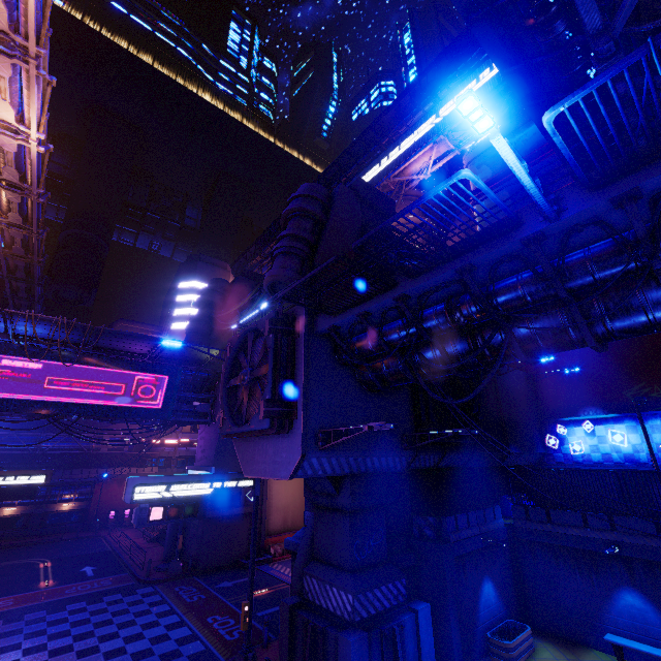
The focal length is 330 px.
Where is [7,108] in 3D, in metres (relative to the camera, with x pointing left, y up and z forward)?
(15.59, 10.70, 15.97)

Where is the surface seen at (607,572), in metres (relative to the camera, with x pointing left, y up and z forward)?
(-11.90, -10.40, 14.19)

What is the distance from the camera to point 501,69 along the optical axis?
9.68m

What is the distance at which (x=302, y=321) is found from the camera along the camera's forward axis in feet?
39.4

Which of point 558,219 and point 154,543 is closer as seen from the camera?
point 558,219

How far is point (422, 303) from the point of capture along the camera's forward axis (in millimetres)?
9977

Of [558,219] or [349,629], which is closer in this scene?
[558,219]

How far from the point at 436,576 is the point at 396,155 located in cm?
4083

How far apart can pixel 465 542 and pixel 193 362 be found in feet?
75.9

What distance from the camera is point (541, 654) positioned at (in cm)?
1370

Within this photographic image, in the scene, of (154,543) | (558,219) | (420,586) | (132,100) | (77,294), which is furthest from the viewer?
(132,100)

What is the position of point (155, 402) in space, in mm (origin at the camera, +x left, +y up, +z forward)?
(13937, -5715, 26312)

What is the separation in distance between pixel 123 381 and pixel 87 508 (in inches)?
1033

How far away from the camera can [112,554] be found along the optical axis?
1169 inches

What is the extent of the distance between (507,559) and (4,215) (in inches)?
1511

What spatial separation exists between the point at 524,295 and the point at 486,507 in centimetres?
1402

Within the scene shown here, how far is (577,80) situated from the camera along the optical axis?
9180 mm

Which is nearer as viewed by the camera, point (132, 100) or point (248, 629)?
point (248, 629)

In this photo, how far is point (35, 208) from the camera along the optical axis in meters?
22.2

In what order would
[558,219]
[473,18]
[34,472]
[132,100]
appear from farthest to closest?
[132,100] > [34,472] > [473,18] > [558,219]

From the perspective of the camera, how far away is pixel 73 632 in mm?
16406

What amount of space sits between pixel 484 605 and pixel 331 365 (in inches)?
508

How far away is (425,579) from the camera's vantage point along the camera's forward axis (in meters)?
14.0
